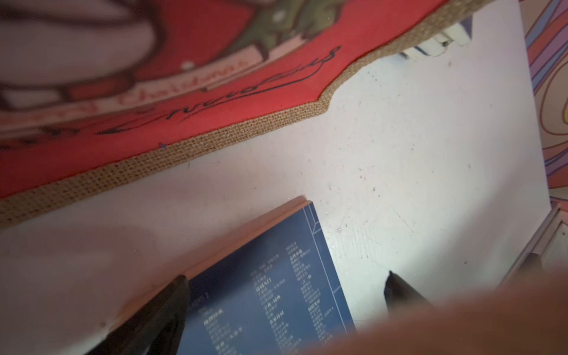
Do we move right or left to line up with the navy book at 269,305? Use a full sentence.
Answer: To reach the navy book at 269,305, the hand has to go left.
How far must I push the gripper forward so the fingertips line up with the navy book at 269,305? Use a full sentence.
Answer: The forward distance from the fingertips along the tool axis to the navy book at 269,305 is 23 mm.
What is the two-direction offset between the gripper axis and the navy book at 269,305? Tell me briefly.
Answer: Move 11 mm left and 50 mm down.
